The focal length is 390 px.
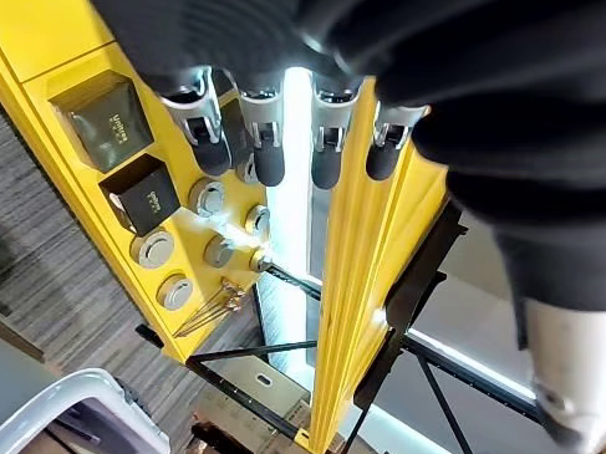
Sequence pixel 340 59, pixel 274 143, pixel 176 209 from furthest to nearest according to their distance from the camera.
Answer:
pixel 176 209
pixel 274 143
pixel 340 59

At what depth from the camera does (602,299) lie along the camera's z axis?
67mm

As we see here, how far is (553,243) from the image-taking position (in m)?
0.064

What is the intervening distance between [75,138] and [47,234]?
379 millimetres

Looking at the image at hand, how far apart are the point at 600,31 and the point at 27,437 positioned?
0.494 m

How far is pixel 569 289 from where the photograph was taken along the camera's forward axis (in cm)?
6.8

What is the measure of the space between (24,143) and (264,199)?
0.553 meters

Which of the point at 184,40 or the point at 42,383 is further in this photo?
the point at 42,383

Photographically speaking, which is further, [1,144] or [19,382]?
[1,144]

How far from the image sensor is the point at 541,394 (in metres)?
0.094

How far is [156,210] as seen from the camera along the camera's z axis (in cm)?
73.2

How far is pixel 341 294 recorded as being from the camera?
15.54 inches

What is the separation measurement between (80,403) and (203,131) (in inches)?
18.22

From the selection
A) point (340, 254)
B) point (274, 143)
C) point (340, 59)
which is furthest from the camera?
point (340, 254)

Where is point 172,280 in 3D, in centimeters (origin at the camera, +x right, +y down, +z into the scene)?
(-30.5, 12.6, 90.7)

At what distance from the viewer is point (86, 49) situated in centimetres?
56.6

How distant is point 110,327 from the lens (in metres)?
1.114

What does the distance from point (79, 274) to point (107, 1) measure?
1.029 meters

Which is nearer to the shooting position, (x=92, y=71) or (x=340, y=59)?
(x=340, y=59)

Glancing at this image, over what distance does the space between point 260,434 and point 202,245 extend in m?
1.165

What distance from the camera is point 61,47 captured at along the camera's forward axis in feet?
1.773

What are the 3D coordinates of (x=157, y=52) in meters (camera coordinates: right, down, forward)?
(-0.031, -0.037, 0.089)

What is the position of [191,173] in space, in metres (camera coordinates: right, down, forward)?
(-0.228, -0.107, 0.813)
